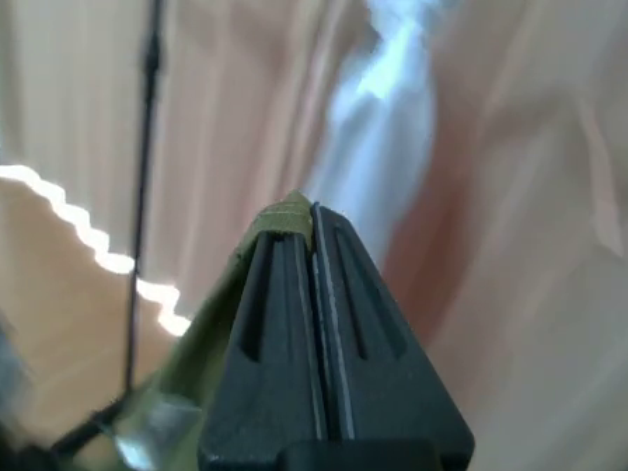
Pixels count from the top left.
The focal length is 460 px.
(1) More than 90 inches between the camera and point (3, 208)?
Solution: No.
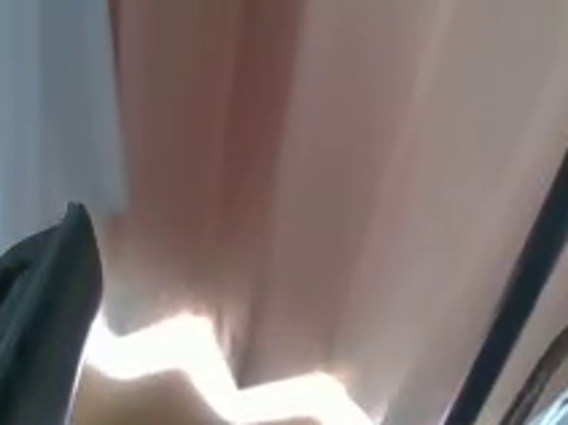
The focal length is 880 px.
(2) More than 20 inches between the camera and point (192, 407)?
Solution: Yes.
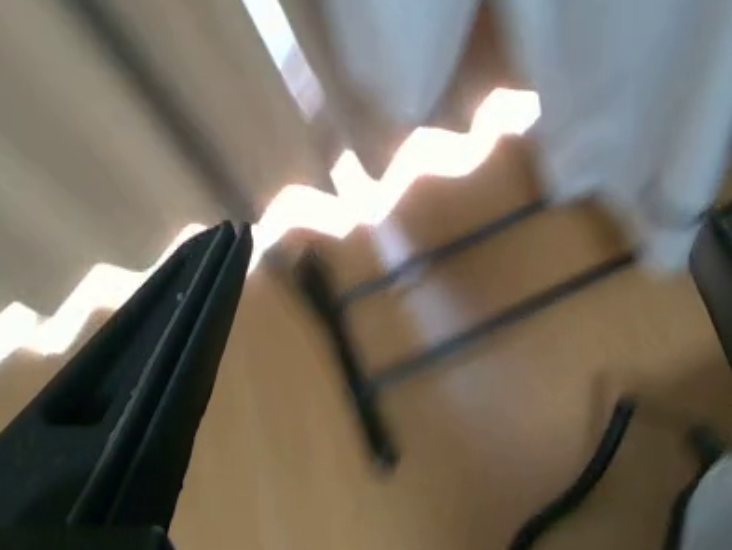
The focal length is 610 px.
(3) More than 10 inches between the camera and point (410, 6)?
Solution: Yes.
